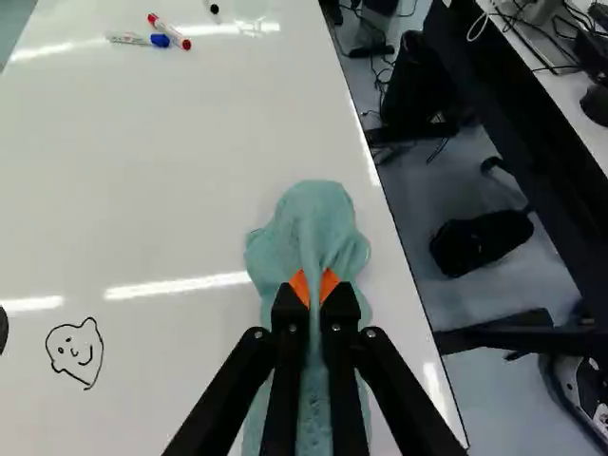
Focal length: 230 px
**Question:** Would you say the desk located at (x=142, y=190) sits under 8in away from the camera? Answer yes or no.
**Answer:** No.

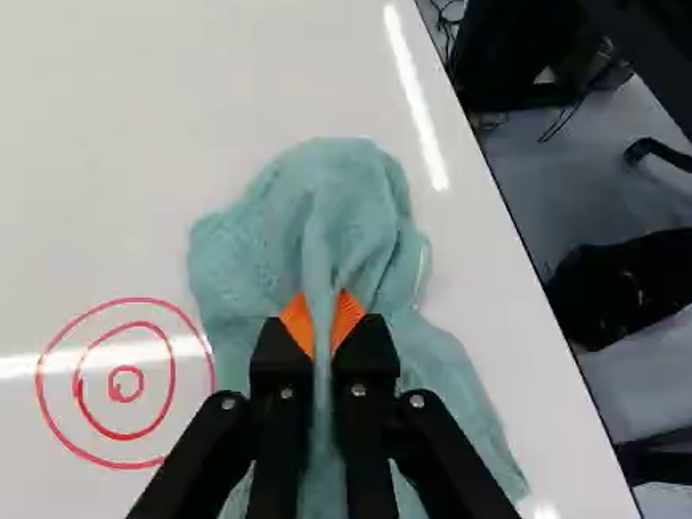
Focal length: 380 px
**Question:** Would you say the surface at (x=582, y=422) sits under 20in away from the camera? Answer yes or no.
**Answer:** Yes.

